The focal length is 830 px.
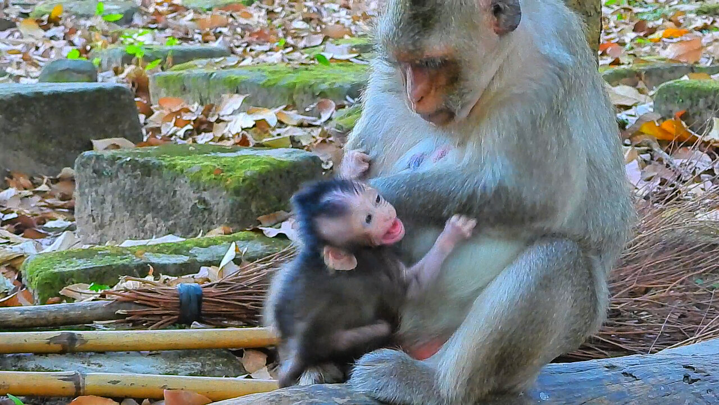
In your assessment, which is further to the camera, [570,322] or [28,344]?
[28,344]

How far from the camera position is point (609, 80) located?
7535 mm

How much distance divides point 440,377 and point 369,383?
233mm

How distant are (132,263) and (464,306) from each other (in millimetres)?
2235

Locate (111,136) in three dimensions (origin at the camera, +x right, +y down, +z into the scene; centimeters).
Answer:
(-220, -58, 738)

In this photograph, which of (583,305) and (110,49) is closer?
(583,305)

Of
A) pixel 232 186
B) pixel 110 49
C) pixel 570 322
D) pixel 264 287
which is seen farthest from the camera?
pixel 110 49

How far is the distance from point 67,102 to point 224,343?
14.4 feet

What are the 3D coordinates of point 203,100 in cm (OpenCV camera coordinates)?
(-152, -99, 810)

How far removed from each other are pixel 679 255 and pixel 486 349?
2.47 metres

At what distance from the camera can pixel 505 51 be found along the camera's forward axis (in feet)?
8.81

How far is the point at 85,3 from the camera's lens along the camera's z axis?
14.1 meters

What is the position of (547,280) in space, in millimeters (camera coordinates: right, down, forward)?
(593, 247, 2627)

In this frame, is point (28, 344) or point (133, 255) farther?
point (133, 255)

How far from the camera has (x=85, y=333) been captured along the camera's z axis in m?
3.41

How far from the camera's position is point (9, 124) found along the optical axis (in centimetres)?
707

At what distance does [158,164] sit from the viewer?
17.5 ft

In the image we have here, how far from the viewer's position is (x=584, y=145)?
2865mm

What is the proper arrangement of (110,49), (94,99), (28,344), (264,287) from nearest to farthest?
1. (28,344)
2. (264,287)
3. (94,99)
4. (110,49)

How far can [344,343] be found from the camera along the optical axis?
2.91m

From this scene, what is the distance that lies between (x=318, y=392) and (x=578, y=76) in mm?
1364

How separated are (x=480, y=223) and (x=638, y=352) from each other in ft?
5.06

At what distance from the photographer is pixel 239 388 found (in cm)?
310
